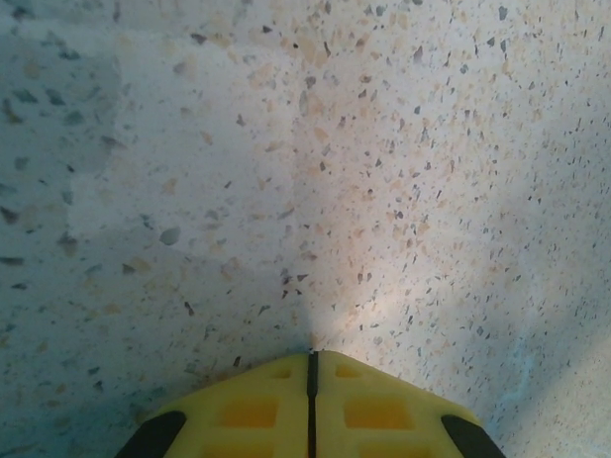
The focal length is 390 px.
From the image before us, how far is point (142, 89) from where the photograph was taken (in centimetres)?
6.0

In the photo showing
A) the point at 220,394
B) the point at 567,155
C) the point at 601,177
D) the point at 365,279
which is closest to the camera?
the point at 220,394

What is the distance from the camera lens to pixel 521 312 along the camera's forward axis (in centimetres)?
16.1

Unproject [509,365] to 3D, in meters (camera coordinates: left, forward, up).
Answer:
(-0.088, 0.165, -0.059)

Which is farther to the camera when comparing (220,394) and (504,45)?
(504,45)

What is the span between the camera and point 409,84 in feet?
0.31

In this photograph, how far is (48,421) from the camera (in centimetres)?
6.3

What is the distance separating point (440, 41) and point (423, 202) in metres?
0.04

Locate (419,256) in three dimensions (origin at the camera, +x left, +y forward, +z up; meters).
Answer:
(-0.033, 0.111, -0.008)

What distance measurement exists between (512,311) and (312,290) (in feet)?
0.35

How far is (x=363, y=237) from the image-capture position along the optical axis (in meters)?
0.10

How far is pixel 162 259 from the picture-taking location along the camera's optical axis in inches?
2.68

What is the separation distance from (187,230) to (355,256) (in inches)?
1.69

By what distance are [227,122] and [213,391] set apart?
49 mm

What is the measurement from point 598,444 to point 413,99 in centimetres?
34.8

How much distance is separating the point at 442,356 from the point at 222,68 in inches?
4.47

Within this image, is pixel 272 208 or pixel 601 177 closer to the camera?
pixel 272 208

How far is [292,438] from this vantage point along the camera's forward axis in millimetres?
56

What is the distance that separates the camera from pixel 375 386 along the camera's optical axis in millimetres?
71

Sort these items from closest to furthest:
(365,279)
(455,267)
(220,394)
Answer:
(220,394) < (365,279) < (455,267)

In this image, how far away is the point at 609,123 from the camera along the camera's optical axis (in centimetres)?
17.3

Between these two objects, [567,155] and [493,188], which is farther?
[567,155]

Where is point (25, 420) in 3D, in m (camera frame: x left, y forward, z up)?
(0.044, 0.061, -0.030)
